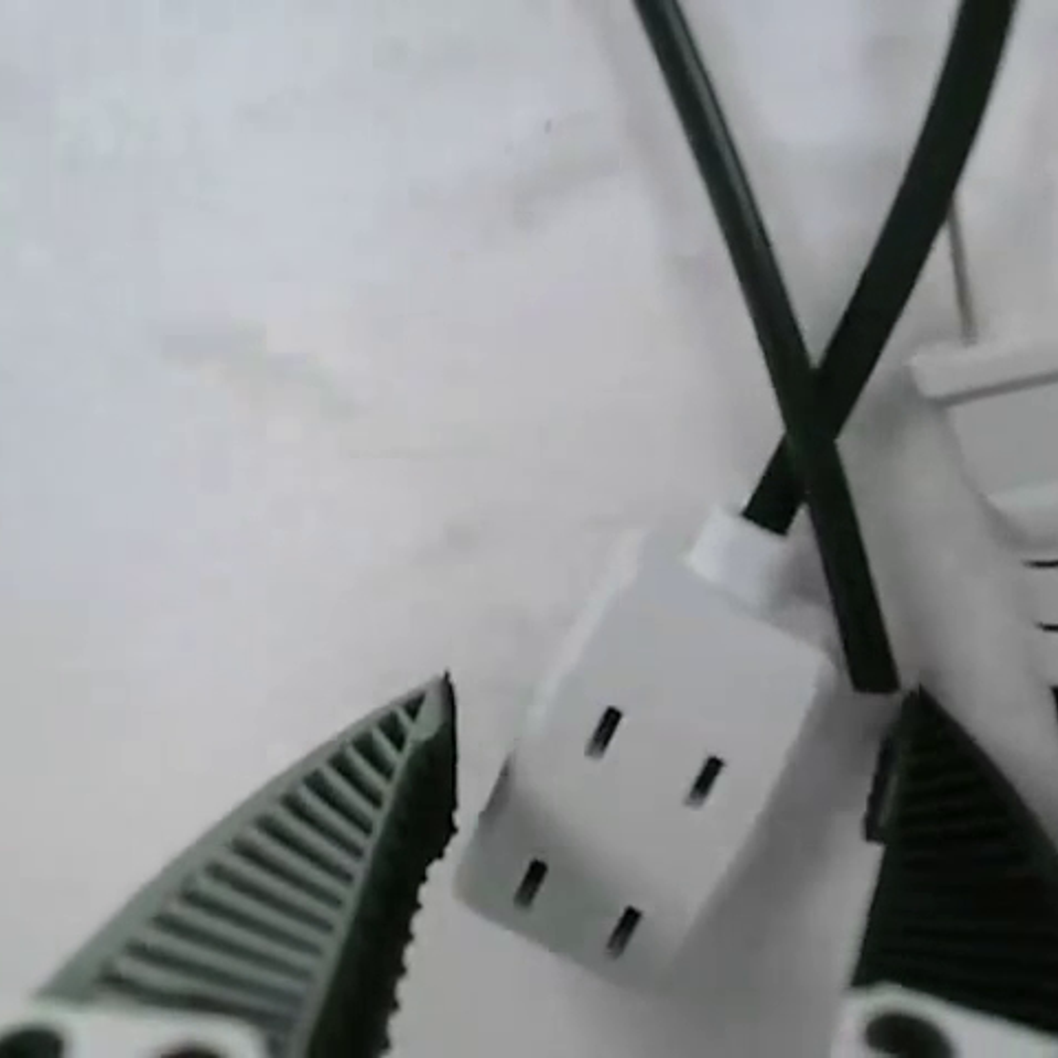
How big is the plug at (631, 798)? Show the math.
Actual size ≈ 5.4 cm
Endpoints: (556, 950), (764, 534)
Size in pixels = √((764 − 556)² + (950 − 534)²) = 465 px
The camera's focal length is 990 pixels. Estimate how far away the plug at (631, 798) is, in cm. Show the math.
Distance from the camera = focal length × actual size / size in pixels = 990 × 5.4 / 465 = 11.5 cm
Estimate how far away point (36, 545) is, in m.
0.160
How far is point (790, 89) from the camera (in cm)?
10.9
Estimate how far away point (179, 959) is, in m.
0.083
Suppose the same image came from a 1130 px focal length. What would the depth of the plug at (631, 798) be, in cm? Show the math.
Distance from the camera = focal length × actual size / size in pixels = 1130 × 5.4 / 465 = 13.1 cm
